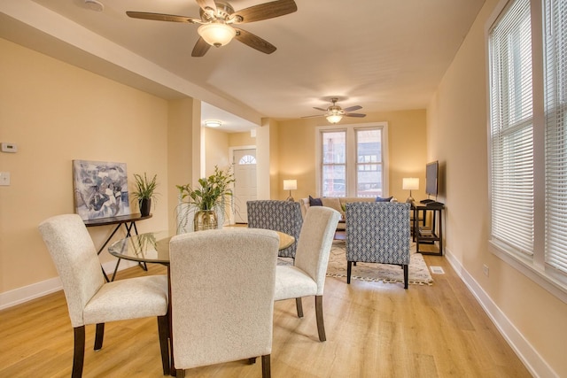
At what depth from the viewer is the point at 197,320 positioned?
4.63 feet

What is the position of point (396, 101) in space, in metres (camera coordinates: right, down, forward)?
(2.20, -1.71, 5.84)

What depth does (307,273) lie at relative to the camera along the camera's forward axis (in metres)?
2.20

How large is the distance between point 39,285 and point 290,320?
8.58ft

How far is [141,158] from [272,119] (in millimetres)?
3665

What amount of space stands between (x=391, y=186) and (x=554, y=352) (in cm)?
538

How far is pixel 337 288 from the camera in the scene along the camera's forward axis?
10.5ft

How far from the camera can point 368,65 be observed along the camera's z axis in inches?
157

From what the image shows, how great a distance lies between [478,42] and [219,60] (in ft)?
9.27

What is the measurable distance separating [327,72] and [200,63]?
5.64 ft

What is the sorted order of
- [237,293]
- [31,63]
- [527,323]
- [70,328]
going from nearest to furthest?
[237,293], [527,323], [70,328], [31,63]

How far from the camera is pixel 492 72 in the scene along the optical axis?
2.47 m

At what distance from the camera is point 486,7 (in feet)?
8.59

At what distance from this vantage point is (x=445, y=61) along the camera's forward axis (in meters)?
3.91

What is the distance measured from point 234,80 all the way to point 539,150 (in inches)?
151

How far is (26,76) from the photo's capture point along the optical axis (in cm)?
293

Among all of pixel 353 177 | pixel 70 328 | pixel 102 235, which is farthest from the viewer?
pixel 353 177

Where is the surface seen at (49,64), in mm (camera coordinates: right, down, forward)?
(-2446, -1304, 3125)

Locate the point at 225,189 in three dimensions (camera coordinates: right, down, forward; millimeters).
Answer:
(-459, 7, 2369)

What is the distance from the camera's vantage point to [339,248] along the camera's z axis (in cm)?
507

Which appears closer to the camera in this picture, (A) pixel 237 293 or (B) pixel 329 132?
(A) pixel 237 293

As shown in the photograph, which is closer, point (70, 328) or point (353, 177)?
point (70, 328)

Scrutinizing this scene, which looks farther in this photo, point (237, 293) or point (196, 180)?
point (196, 180)
